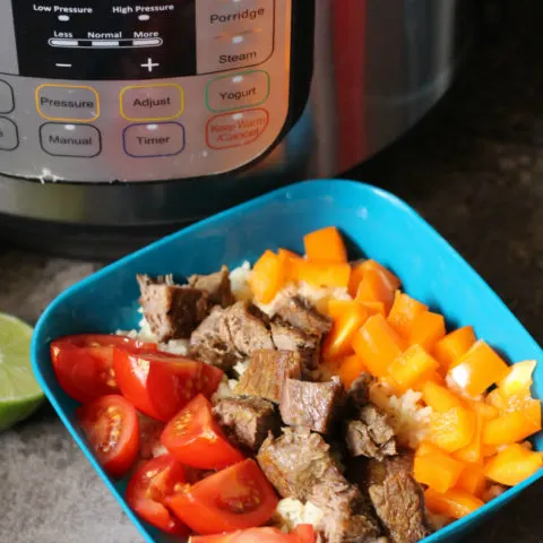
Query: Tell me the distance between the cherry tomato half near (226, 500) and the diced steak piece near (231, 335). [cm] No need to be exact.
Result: Around 7 cm.
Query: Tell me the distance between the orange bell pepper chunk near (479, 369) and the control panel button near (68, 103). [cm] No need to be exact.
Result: Around 17 cm.
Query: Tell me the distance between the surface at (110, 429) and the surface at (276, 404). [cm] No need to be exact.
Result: Around 6 cm.
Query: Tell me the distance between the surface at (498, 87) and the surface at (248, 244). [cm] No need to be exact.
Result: Around 17 cm.
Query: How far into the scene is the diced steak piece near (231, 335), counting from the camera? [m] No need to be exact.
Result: Around 0.50 m.
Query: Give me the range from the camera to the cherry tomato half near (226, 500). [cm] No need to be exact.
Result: Around 46 cm.
